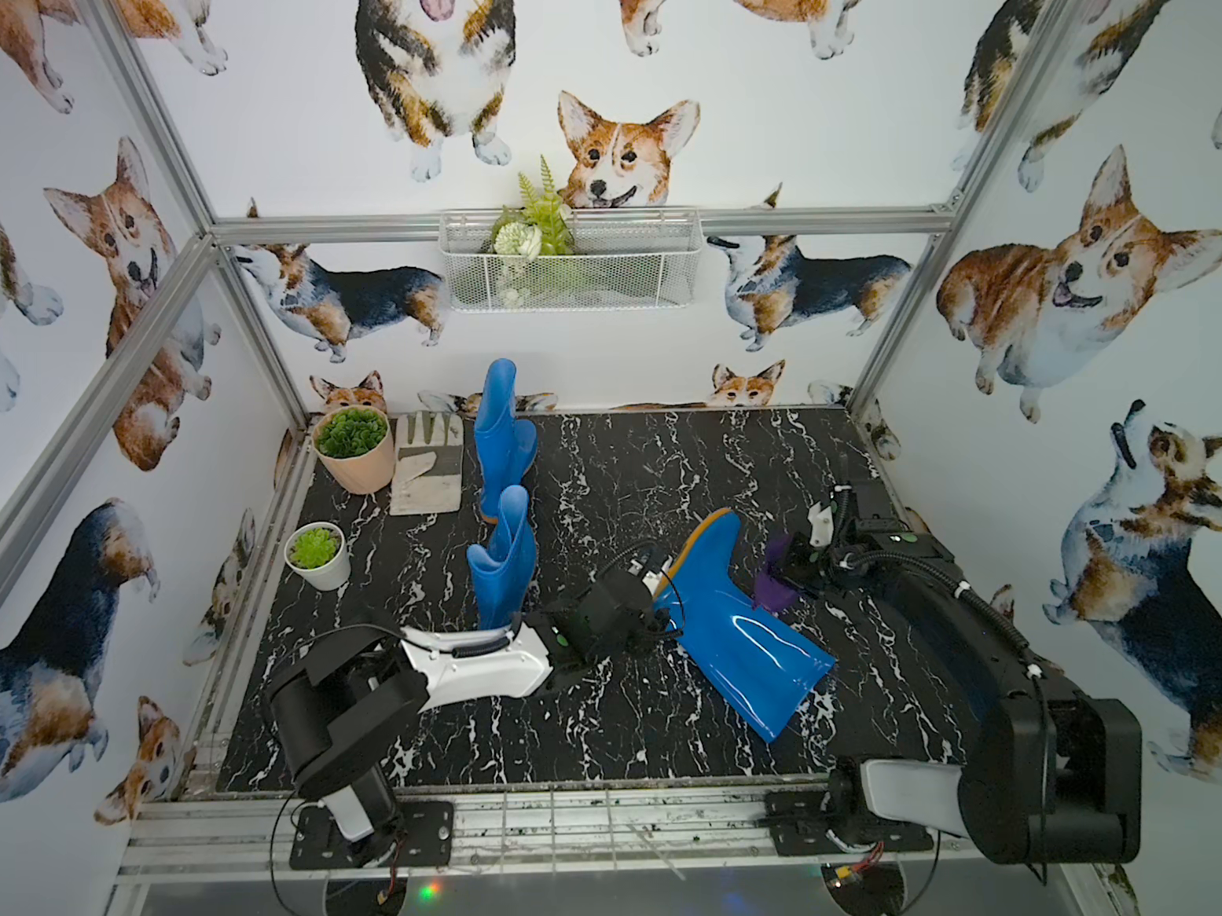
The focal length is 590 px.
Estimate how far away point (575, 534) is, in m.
1.052
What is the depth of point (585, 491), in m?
1.109
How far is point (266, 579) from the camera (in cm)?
102.1
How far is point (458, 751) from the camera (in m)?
0.824
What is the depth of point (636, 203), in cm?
94.3
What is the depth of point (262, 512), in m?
1.142
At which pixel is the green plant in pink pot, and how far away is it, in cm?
(343, 434), 104.0 cm
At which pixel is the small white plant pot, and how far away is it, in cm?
(317, 550), 91.3 cm
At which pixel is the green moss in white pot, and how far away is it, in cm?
(315, 547), 91.0 cm
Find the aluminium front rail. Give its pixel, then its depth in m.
(164, 839), 0.760 m
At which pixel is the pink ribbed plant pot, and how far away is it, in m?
(354, 445), 1.043 m
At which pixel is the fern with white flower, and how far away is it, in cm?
(538, 225), 83.5 cm
